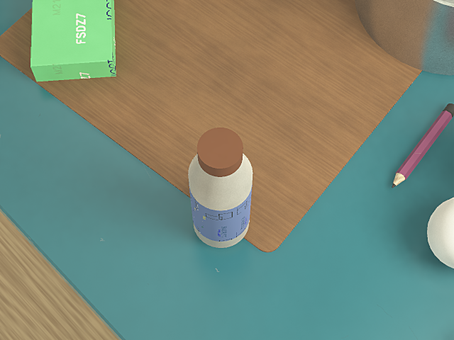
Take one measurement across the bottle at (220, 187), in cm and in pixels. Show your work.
Actual size: about 4.3 cm
Opposite edges: (189, 187), (251, 187)
Apparent size = 251 - 189 = 62 px
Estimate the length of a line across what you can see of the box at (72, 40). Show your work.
Actual size: about 7.1 cm
Opposite edges: (31, 40), (114, 40)
Apparent size = 114 - 31 = 83 px
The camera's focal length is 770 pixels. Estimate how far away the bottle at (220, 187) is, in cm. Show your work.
Depth = focal length * actual size / apparent size = 770 * 4.3 / 62 = 53.4 cm
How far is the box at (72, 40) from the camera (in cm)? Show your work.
Depth = focal length * actual size / apparent size = 770 * 7.1 / 83 = 65.9 cm
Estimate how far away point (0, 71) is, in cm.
68.3
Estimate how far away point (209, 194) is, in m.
0.525
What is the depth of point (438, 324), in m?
0.588
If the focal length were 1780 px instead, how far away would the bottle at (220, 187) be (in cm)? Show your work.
Depth = focal length * actual size / apparent size = 1780 * 4.3 / 62 = 123.5 cm
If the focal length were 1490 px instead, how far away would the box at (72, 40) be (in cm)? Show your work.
Depth = focal length * actual size / apparent size = 1490 * 7.1 / 83 = 127.5 cm
